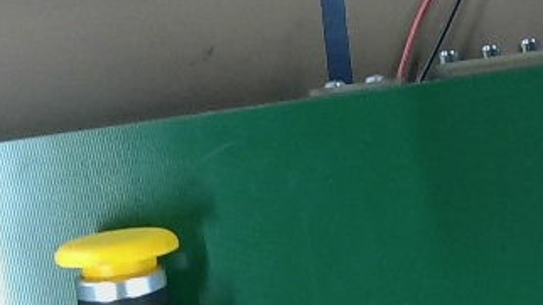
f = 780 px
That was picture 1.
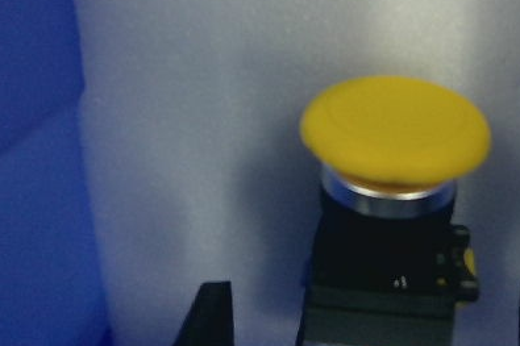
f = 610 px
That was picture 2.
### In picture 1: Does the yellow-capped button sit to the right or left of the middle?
left

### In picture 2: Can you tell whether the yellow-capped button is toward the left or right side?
right

